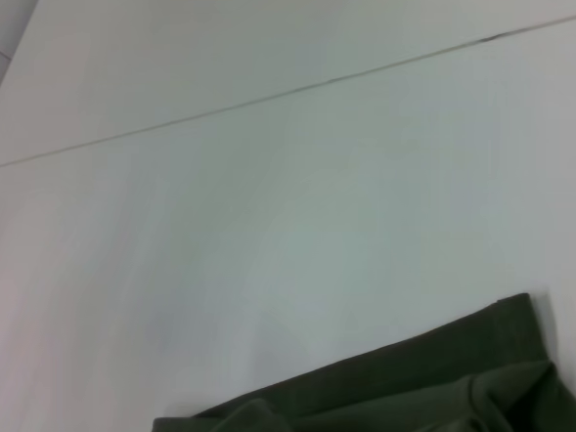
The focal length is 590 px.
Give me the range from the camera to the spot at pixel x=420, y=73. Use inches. Approx. 14.7 inches.
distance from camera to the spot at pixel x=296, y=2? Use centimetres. Approx. 49.2 centimetres.
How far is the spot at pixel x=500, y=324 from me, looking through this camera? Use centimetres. Approx. 27.0 centimetres.
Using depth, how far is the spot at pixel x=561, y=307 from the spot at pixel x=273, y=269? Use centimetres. Approx. 17.4 centimetres.
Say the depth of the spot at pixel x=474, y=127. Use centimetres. Approx. 33.1 centimetres.
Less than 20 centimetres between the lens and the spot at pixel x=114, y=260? No.
